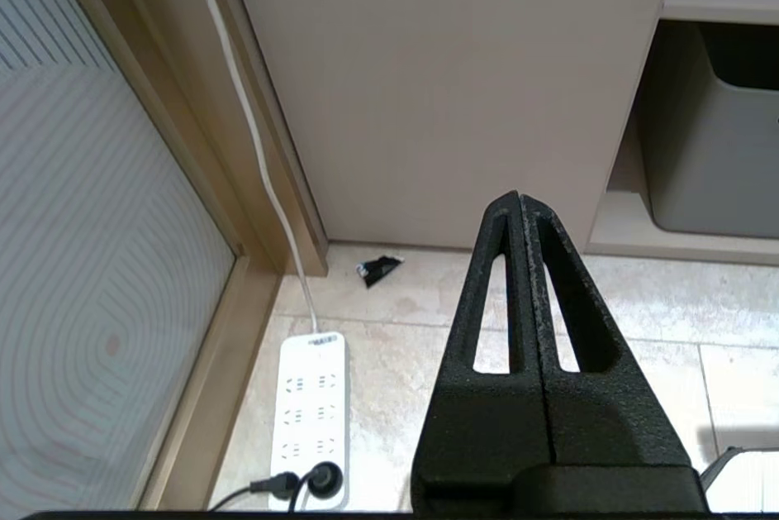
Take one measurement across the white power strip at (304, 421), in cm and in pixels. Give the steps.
Physical size ≈ 9.1 cm
Edge pixels: (274, 421), (347, 421)
Apparent size = 347 − 274 = 73 px
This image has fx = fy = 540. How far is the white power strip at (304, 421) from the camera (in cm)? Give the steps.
Depth = focal length × physical size / apparent size = 540 × 9.1 / 73 = 67.3 cm
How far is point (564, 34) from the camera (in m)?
0.526
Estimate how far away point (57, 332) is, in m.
0.434
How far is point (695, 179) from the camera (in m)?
0.725
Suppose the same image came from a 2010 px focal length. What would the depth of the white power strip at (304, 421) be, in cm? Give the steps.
Depth = focal length × physical size / apparent size = 2010 × 9.1 / 73 = 250.6 cm
